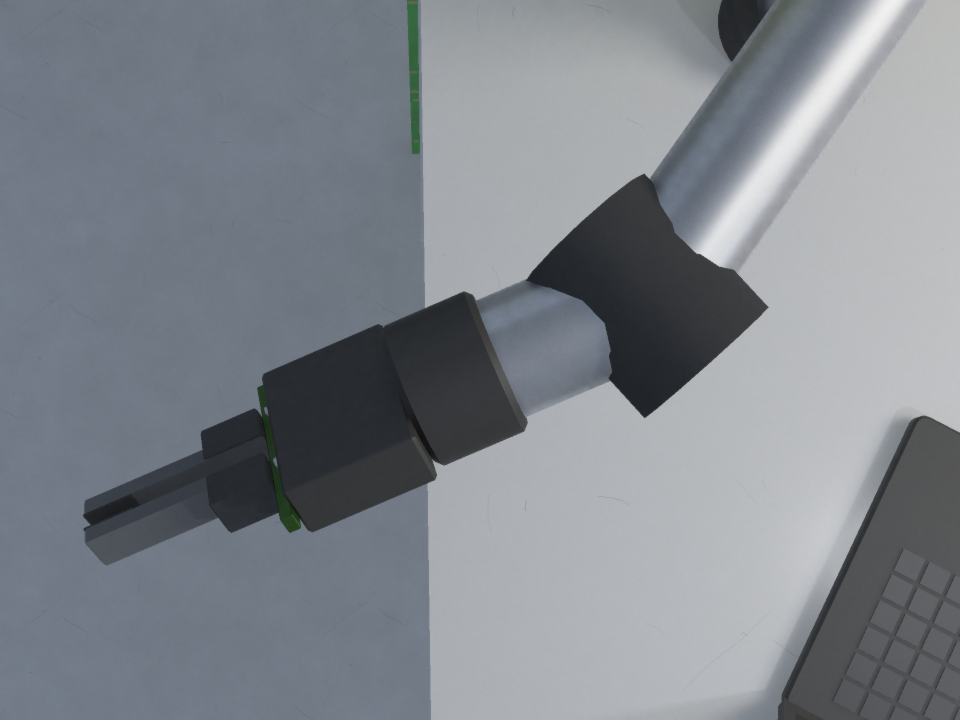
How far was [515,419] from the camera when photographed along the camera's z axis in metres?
0.581

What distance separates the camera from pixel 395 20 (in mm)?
1743

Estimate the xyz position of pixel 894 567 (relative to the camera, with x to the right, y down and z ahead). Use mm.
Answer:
(274, 137, 888)

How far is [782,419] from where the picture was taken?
0.913 m

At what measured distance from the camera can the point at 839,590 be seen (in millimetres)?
885

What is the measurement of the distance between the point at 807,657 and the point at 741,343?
213 mm

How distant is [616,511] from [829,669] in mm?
171

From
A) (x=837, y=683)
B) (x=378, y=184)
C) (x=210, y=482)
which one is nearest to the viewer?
(x=210, y=482)

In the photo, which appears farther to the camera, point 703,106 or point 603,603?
point 603,603

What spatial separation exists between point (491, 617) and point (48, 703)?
918 millimetres

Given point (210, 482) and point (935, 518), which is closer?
point (210, 482)

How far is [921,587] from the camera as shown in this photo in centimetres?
88.7

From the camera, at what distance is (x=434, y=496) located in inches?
35.25

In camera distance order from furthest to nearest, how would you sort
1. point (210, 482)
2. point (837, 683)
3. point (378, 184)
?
point (378, 184) > point (837, 683) > point (210, 482)

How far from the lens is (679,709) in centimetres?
88.2

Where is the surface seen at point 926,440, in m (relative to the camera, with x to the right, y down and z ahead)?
(0.300, 0.054, 0.902)

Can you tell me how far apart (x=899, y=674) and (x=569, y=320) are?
44.5 cm

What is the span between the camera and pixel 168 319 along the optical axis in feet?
5.492

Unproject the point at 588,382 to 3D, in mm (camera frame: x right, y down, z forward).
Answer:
(47, 10, 587)

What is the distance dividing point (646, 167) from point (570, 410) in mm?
179

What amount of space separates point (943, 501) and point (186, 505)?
53.3 cm

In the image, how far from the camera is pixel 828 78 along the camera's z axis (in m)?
0.580
